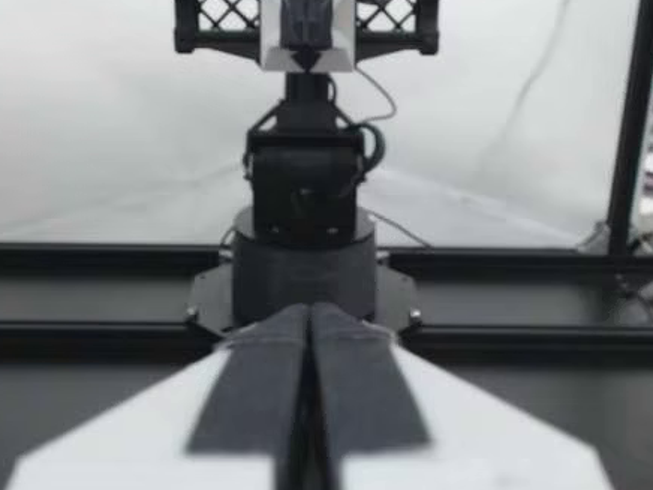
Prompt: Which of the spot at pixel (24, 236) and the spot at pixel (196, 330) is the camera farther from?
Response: the spot at pixel (24, 236)

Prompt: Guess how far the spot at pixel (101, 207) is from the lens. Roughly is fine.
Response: 95 centimeters

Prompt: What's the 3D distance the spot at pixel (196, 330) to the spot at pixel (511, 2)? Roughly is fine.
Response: 41 centimeters

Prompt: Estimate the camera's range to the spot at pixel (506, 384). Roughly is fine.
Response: 72 centimeters

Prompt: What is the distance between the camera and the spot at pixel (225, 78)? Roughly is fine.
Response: 90 centimeters

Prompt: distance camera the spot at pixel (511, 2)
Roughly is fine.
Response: 88 centimeters

